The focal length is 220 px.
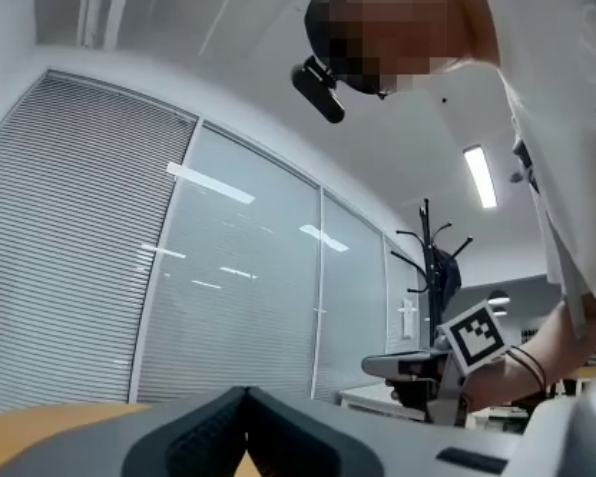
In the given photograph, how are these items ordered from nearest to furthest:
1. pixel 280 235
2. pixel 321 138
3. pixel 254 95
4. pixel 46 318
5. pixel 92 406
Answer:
1. pixel 92 406
2. pixel 46 318
3. pixel 280 235
4. pixel 254 95
5. pixel 321 138

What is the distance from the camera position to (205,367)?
2.760 ft

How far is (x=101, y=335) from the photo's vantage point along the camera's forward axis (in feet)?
1.895

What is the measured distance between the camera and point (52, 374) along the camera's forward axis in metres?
0.373

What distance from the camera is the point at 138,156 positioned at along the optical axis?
94.8 cm

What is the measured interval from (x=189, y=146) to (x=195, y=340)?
111.7 cm

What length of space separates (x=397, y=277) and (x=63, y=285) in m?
3.105

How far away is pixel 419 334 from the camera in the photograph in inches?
116.88

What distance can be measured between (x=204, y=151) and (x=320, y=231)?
1.041 meters

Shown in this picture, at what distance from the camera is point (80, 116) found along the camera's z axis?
2.519ft

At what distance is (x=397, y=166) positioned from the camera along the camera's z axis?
3172 mm

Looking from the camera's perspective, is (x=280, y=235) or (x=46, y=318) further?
(x=280, y=235)

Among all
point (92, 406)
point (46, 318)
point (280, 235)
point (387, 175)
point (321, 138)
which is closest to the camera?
point (92, 406)

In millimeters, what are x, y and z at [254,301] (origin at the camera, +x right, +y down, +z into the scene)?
(-238, 353, 1160)

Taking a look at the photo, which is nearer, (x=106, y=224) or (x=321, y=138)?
(x=106, y=224)

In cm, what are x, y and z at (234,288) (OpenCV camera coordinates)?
(-33.6, 26.5, 109.7)

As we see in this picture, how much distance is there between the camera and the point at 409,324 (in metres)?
2.721

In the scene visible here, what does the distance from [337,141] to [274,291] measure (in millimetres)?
2089

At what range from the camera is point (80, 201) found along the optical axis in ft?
2.239

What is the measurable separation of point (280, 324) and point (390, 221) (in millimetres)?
2389

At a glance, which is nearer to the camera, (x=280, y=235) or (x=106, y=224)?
(x=106, y=224)

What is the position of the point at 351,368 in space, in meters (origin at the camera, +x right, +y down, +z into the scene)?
(0.495, 1.047, 1.617)

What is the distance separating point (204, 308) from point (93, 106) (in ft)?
4.413
